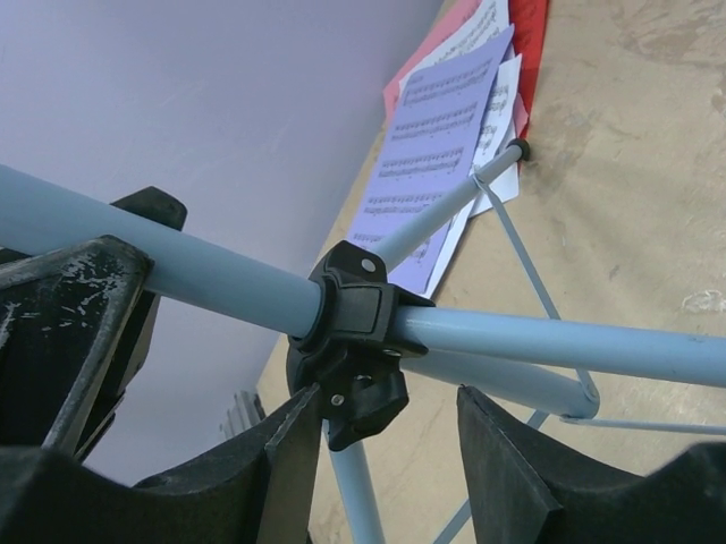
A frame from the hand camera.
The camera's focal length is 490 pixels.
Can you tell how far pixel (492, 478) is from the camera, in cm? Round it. The distance between the lens and pixel (492, 478) is 9 centimetres.
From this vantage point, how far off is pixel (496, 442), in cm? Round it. The camera depth at pixel (496, 442) is 9 centimetres.
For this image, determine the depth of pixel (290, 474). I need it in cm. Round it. From the viewpoint of this photo, pixel (290, 474) is 9 centimetres away.
